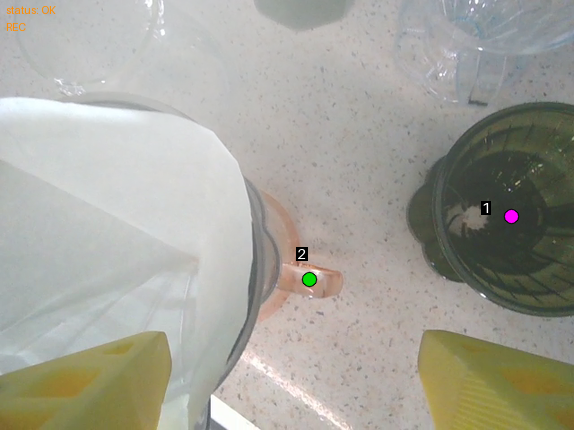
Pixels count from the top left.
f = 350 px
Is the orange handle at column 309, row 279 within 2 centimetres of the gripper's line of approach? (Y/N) N
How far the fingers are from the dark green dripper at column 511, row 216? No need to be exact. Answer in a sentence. The distance from the fingertips to the dark green dripper at column 511, row 216 is 21 centimetres.
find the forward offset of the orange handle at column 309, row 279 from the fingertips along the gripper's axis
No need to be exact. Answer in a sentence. Only counting the approach direction, the orange handle at column 309, row 279 is forward of the fingertip plane by 9 centimetres.
